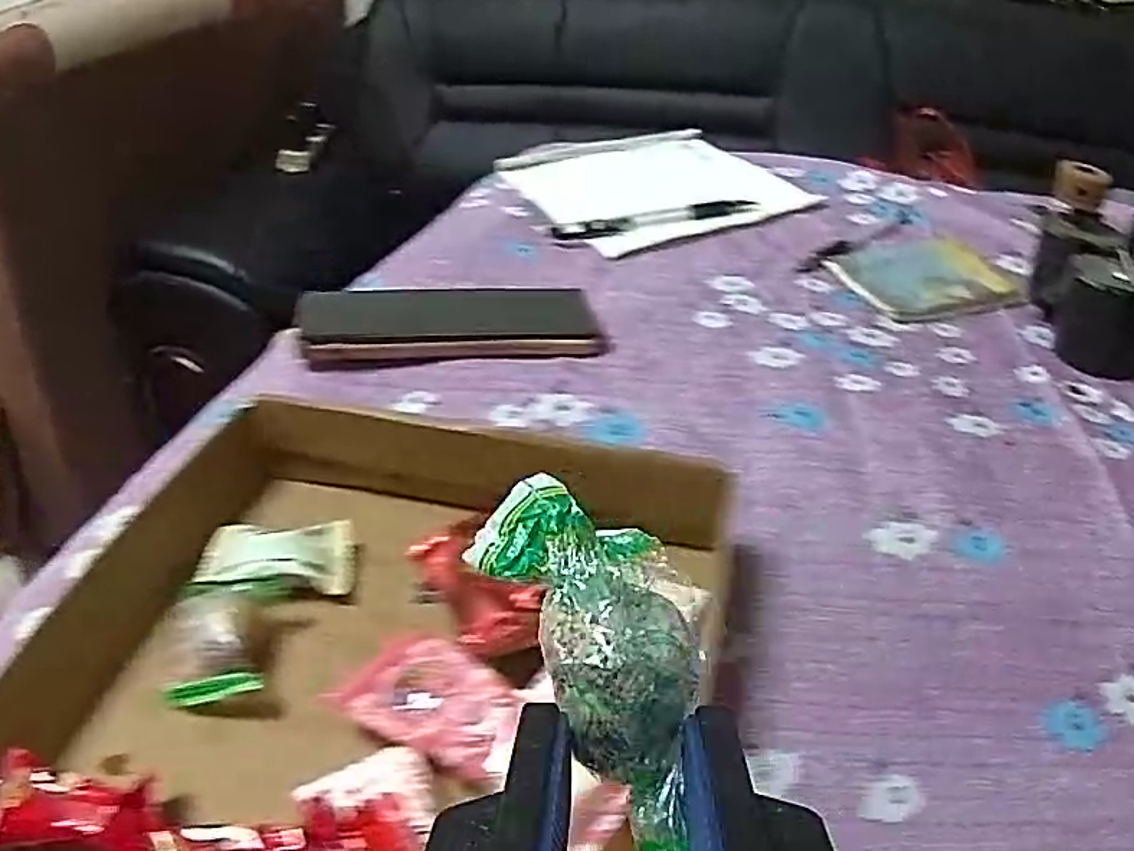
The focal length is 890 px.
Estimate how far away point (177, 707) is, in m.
0.264
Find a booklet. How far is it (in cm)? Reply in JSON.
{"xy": [928, 277], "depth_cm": 52.5}
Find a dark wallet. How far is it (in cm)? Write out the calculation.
Position in the image: (443, 324)
Endpoints: (297, 329), (597, 318)
Size in the image = √((597 - 297)² + (329 - 318)²) = 300 px
Real size ≈ 15.9 cm
Depth = focal length × real size / size in the image = 890 × 15.9 / 300 = 47.2 cm
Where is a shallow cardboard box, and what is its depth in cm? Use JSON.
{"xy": [343, 439], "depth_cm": 34.6}
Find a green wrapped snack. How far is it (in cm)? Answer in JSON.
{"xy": [612, 642], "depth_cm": 11.8}
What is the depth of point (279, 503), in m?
0.352
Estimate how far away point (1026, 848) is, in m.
0.229
